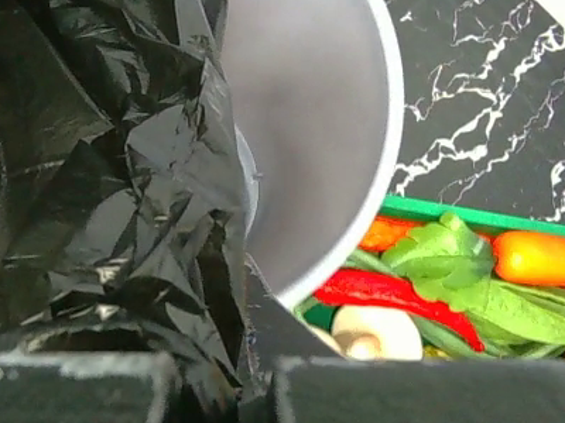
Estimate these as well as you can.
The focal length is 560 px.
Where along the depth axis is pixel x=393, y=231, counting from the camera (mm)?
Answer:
Estimated at 489 mm.
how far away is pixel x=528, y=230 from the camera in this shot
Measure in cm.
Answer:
Close to 50.2 cm.
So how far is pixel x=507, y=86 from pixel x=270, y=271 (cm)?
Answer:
That's roughly 43.4 cm.
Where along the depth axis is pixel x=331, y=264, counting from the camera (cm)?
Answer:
Pixel x=331, y=264 sits about 24.8 cm away.
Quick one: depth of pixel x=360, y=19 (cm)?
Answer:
Roughly 28.2 cm from the viewpoint.
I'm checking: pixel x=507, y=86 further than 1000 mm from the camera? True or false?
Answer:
False.
